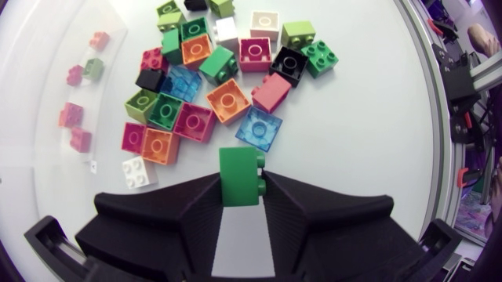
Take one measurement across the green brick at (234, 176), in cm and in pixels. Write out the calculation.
Physical size ≈ 2.0 cm
Opposite edges: (221, 177), (260, 176)
Size in the image = √((260 − 221)² + (177 − 176)²) = 39 px
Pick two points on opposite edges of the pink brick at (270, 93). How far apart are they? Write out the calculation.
Physical size ≈ 2.2 cm
Opposite edges: (262, 85), (280, 102)
Size in the image = √((280 − 262)² + (102 − 85)²) = 25 px
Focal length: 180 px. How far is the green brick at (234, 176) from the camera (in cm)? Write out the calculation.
Depth = focal length × physical size ÷ size in the image = 180 × 2.0 ÷ 39 = 9.2 cm
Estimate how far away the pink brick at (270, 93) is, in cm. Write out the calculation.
Depth = focal length × physical size ÷ size in the image = 180 × 2.2 ÷ 25 = 15.8 cm
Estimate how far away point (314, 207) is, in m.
0.045
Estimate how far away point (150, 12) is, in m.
0.223
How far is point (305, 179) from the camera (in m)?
0.163
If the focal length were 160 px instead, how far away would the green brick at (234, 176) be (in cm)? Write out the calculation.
Depth = focal length × physical size ÷ size in the image = 160 × 2.0 ÷ 39 = 8.2 cm
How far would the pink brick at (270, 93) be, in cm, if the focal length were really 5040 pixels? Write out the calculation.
Depth = focal length × physical size ÷ size in the image = 5040 × 2.2 ÷ 25 = 443.5 cm
